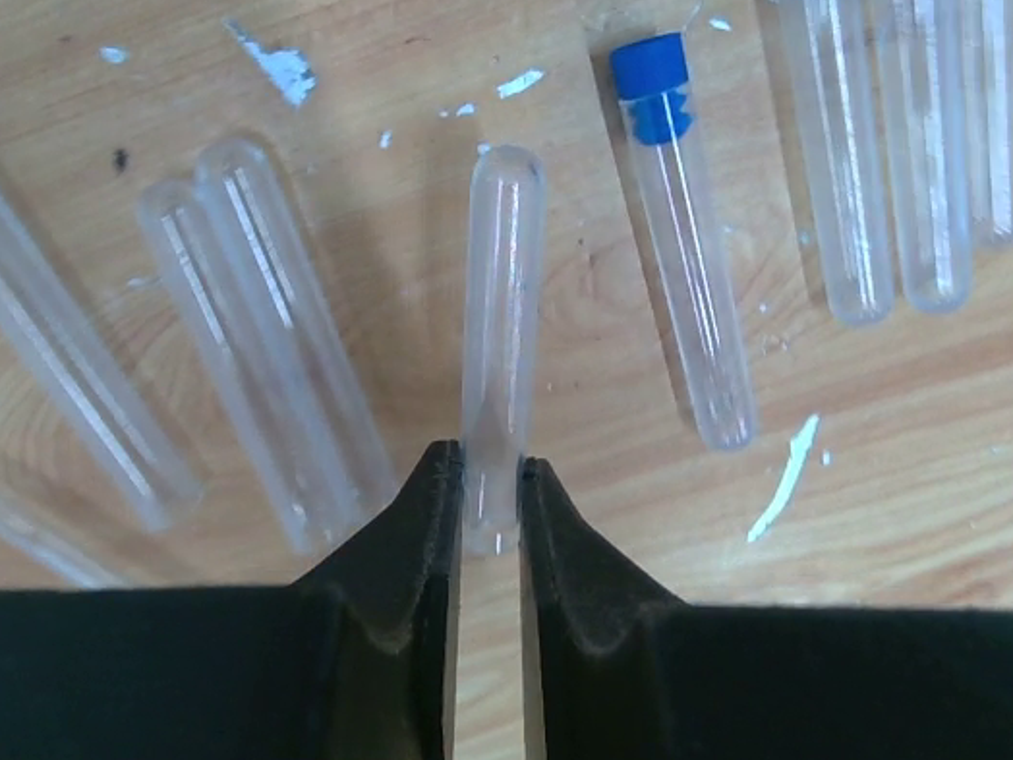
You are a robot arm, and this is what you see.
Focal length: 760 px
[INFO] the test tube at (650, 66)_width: 14 millimeters
